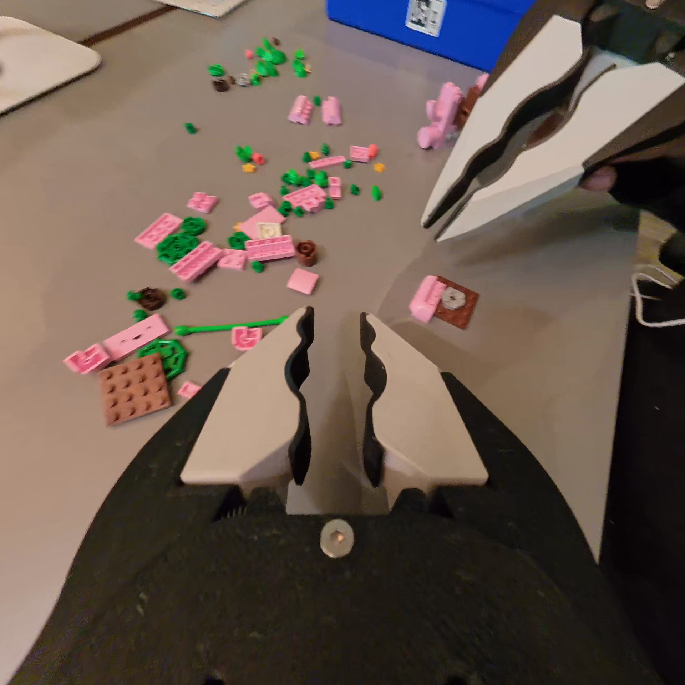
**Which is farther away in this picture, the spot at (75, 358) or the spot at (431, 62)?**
The spot at (431, 62).

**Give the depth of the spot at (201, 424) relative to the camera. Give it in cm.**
7.6 centimetres.

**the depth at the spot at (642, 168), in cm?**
18.1 centimetres.

